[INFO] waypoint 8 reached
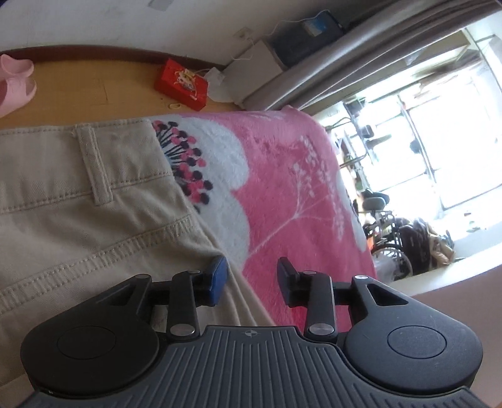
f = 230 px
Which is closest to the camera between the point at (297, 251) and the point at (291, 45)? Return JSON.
{"estimate": "point at (297, 251)"}
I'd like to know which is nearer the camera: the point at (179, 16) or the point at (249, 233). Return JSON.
{"estimate": "point at (249, 233)"}
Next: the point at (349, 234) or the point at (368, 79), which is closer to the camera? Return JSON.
{"estimate": "point at (349, 234)"}
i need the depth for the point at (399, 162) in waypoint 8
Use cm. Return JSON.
{"estimate_cm": 244.1}
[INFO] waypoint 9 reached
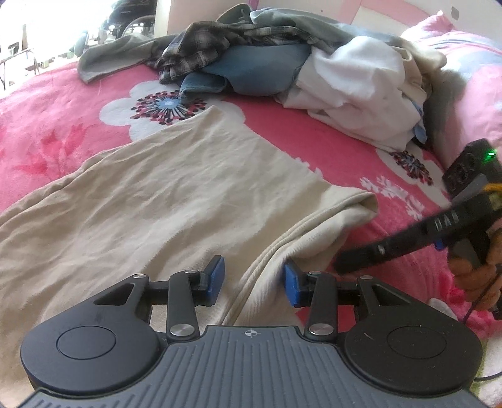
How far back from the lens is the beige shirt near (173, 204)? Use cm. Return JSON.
{"estimate_cm": 19.7}
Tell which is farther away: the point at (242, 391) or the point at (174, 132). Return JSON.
{"estimate": "point at (174, 132)"}
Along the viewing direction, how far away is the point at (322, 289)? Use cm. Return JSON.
{"estimate_cm": 8.7}
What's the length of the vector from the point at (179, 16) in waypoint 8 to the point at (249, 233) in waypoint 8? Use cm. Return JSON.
{"estimate_cm": 95.7}
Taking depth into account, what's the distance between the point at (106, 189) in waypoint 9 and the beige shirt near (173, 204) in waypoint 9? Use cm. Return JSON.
{"estimate_cm": 7.1}
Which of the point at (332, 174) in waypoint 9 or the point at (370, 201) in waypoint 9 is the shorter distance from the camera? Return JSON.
{"estimate": "point at (370, 201) in waypoint 9"}
